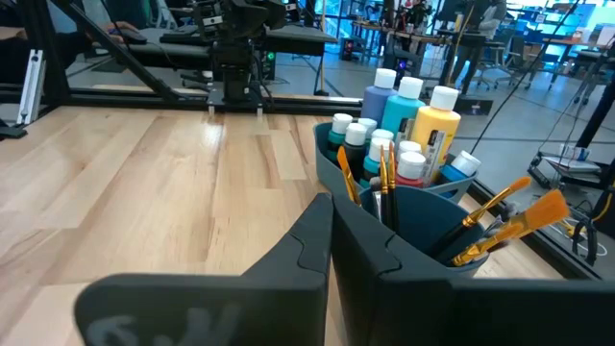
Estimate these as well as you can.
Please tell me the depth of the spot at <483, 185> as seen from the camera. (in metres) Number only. 0.486
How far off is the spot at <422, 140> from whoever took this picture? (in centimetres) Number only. 37.6
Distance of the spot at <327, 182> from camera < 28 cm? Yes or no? No
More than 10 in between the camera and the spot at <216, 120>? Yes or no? Yes
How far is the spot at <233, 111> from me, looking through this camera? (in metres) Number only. 0.706
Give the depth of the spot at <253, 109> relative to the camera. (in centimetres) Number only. 71.2
